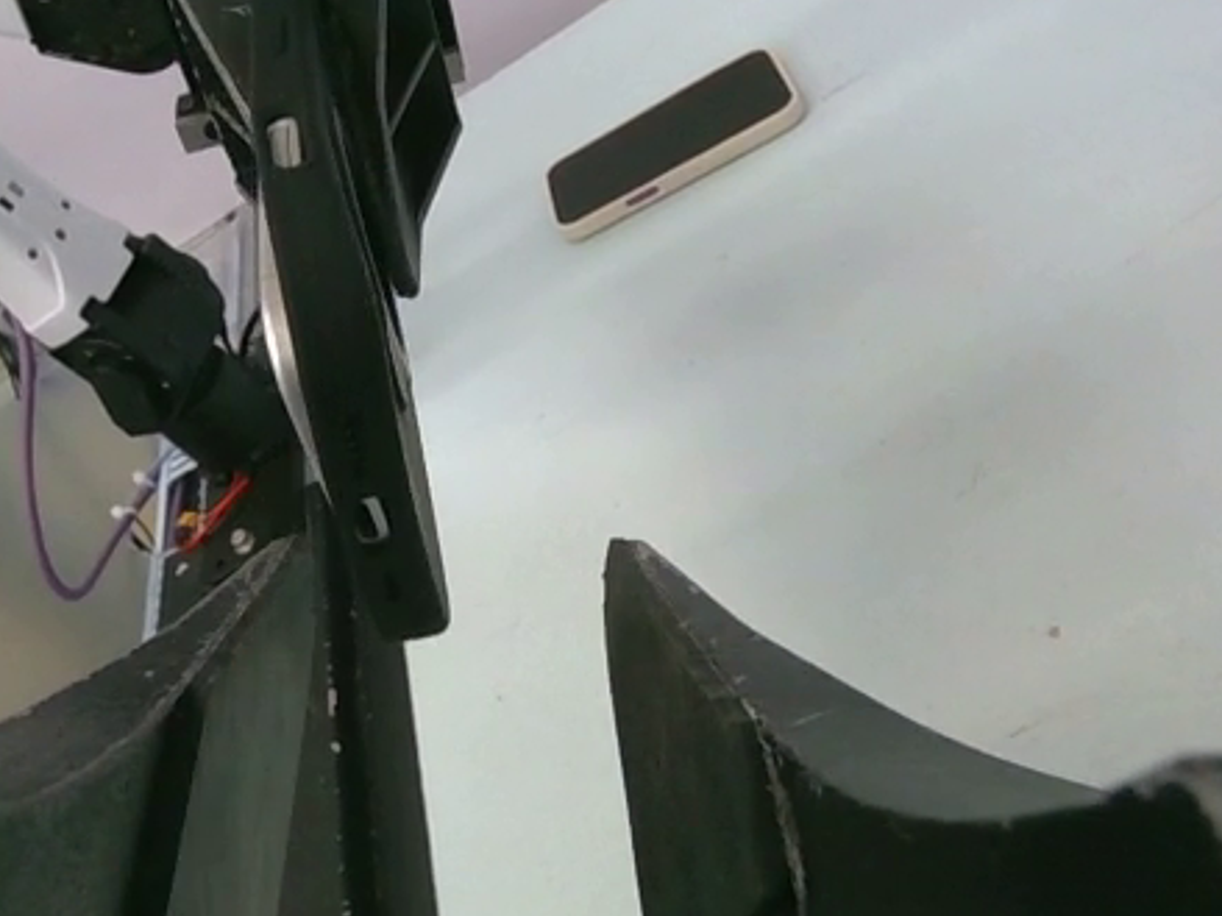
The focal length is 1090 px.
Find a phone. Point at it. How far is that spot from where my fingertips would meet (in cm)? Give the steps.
Where the fingertips would meet: at (457, 555), depth ≈ 14.9 cm
Phone: at (747, 104), depth ≈ 59.8 cm
Forward = object depth - fingertip depth = 59.8 - 14.9 = 44.9 cm
Right of the fingertips ≈ 15.6 cm
Down from the fingertips ≈ -19.7 cm
Straight-line distance = √(forward² + right² + down²) = √(44.9² + 15.6² + (-19.7)²) = 51.5 cm
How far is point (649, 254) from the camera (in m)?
0.583
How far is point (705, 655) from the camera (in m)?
0.099
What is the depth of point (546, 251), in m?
0.637
